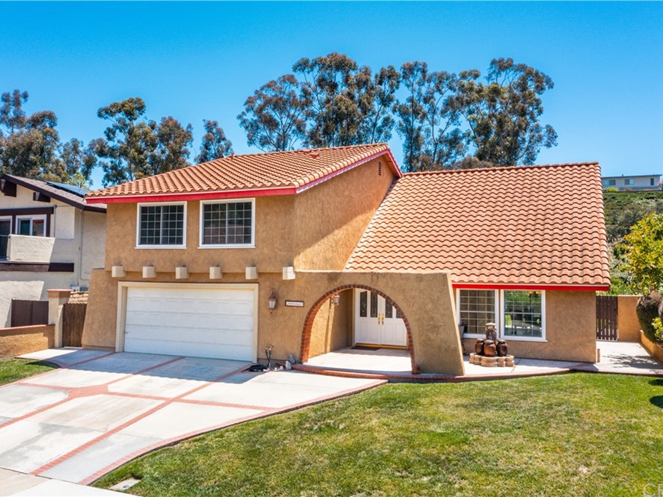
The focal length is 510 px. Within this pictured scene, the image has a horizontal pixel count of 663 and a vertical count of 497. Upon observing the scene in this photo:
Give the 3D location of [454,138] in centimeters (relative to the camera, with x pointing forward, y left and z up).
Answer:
(4407, -1065, 949)

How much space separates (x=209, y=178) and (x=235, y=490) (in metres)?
10.9

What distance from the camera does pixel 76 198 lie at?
22287 mm

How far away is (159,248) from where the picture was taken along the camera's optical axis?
1552cm

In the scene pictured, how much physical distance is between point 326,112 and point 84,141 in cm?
2469

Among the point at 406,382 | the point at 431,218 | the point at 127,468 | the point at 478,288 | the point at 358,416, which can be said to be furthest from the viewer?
the point at 431,218

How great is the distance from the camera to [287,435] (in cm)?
886

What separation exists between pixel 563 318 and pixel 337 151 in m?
10.1

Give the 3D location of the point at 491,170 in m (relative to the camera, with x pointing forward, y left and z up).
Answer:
(21.01, -6.58, 3.20)

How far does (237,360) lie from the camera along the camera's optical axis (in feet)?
48.7

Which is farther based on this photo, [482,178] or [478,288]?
[482,178]

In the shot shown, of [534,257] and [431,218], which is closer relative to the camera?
[534,257]

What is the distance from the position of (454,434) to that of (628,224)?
1580 inches

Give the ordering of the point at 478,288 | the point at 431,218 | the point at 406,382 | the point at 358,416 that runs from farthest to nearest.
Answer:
1. the point at 431,218
2. the point at 478,288
3. the point at 406,382
4. the point at 358,416

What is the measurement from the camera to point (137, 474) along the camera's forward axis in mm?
7856

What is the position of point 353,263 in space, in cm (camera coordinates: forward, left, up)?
(1658, -71, -49)

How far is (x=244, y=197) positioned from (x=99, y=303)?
6.42m

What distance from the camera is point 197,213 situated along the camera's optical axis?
15193 mm

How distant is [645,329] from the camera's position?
14354 mm

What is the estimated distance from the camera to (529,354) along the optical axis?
14.3 m

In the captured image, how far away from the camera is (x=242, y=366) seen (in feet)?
46.5

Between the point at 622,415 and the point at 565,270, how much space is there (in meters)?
6.07

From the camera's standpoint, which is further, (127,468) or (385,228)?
(385,228)
